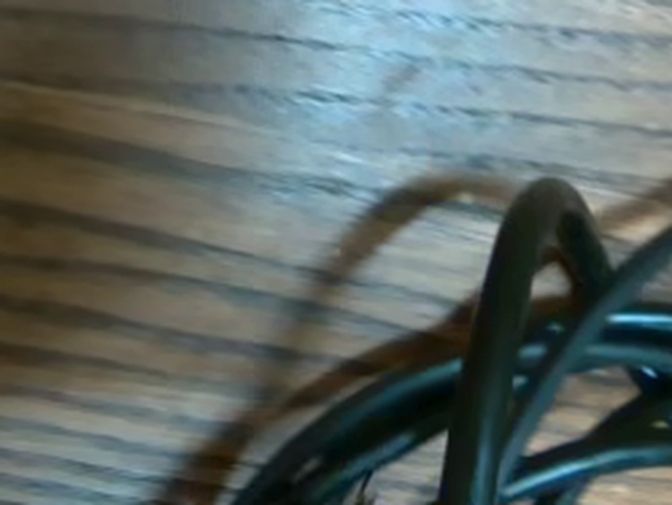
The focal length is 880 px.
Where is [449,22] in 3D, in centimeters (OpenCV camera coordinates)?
(1.5, -3.1, 11.7)

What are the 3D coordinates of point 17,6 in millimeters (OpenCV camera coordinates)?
(-39, -30, 108)

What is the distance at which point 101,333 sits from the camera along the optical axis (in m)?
0.116

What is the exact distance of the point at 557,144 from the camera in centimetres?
12.3

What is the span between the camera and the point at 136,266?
4.56 inches

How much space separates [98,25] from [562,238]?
6.7cm

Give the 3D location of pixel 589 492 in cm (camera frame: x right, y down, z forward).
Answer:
(3.9, 3.7, 13.4)

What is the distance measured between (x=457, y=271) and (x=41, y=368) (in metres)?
0.058

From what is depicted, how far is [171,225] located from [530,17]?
0.056 metres

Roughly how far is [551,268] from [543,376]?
1.8cm

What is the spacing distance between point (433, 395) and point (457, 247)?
21 mm

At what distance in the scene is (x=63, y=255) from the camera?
0.373ft

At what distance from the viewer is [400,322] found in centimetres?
12.4

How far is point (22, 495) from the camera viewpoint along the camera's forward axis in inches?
4.67

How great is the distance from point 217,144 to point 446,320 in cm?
4.0

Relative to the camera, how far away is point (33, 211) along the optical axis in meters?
0.112

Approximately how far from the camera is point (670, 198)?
0.420ft

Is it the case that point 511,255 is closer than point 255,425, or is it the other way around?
point 511,255

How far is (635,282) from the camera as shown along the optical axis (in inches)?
4.68
